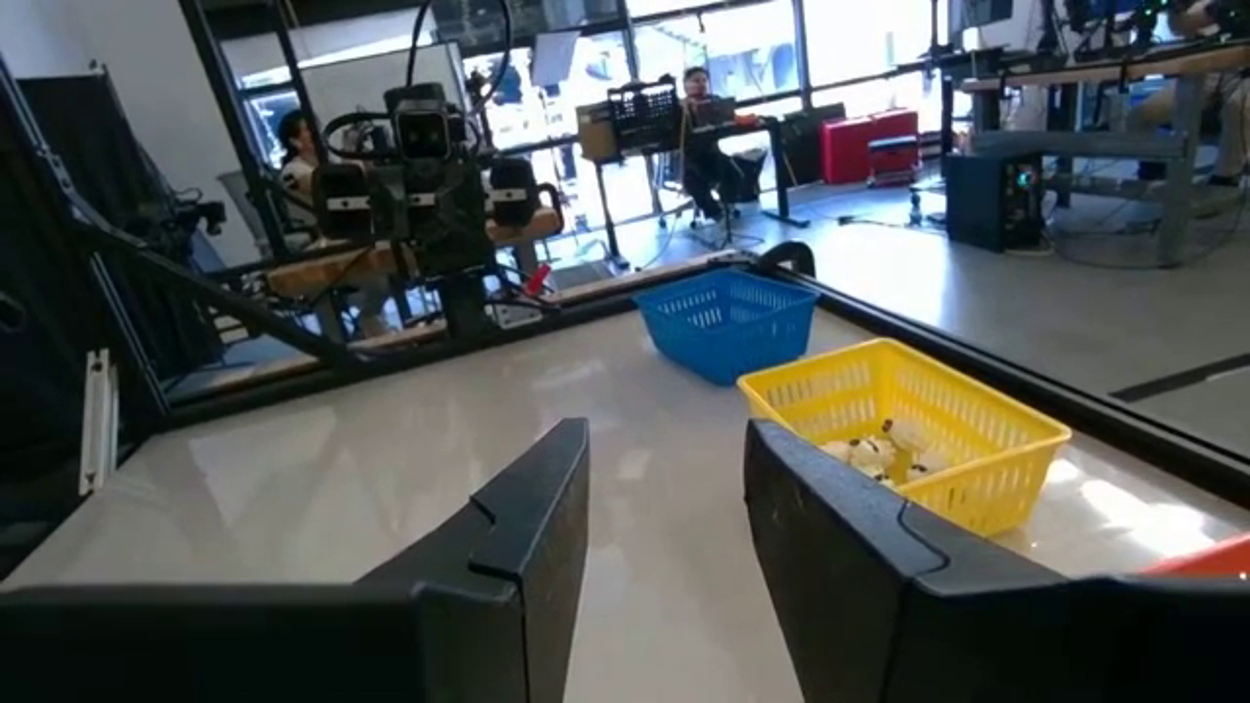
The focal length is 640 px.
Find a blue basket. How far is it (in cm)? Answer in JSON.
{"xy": [739, 338], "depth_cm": 51.9}
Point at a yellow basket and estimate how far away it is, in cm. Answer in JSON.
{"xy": [840, 391], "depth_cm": 42.3}
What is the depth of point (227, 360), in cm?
84.0
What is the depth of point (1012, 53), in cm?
275.3
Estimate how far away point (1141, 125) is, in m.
2.49
